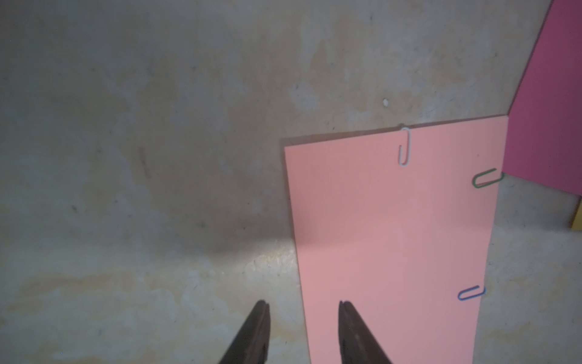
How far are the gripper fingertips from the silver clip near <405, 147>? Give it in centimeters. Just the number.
10.2
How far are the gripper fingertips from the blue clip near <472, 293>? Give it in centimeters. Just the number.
15.6
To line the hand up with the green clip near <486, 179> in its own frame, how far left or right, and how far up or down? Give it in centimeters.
right 12.8 and up 3.4
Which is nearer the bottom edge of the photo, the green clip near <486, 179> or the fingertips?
the fingertips
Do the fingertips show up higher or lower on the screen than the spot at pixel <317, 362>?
higher
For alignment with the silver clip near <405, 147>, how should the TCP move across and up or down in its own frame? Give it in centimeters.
right 6.3 and up 5.6
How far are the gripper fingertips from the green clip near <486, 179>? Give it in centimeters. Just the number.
14.8
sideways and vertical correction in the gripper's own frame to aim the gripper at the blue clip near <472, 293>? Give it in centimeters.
right 13.9 and down 5.2
